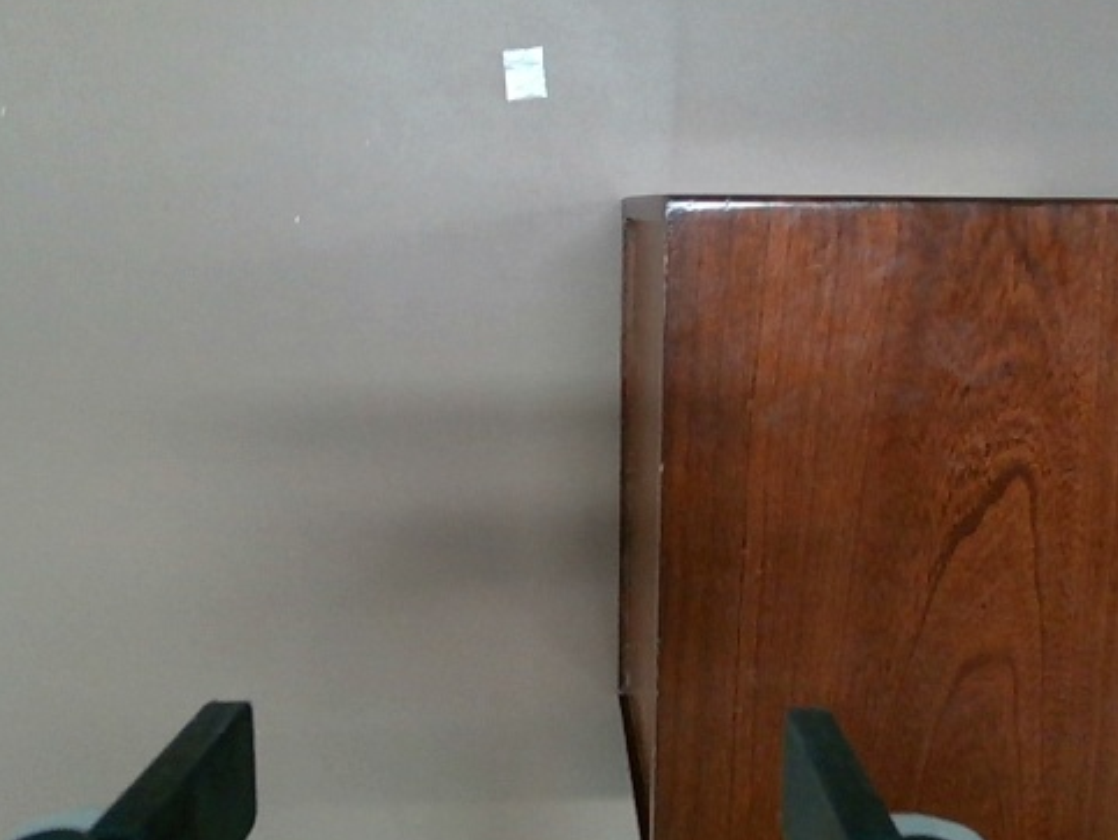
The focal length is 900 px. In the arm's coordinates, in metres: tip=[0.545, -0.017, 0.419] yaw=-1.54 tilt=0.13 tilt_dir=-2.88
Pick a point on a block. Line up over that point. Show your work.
Block: pixel (928, 430)
Going straight down, the gripper lands at: (540, 342)
Offset right in the picture ~ 0.166 m
Offset up in the picture ~ -0.007 m
Picture right, in the arm's axes = (cos(yaw), sin(yaw)) = (cos(-1.54), sin(-1.54)) = (0.031, -1.000)
Picture up, in the arm's axes = (-sin(yaw), cos(yaw)) = (1.000, 0.031)
Move = offset right * picture right + offset up * picture up = 0.166 * (0.031, -1.000) + (-0.007) * (1.000, 0.031) = (-0.002, -0.166) m
Target = tip + move = (0.545, -0.017) + (-0.002, -0.166) = (0.543, -0.183) m
Distance to move = sqrt((-0.002)**2 + (-0.166)**2) = 0.166 m
Lined up before moving (within 0.02 m)? 0.166 >= 0.02, so no
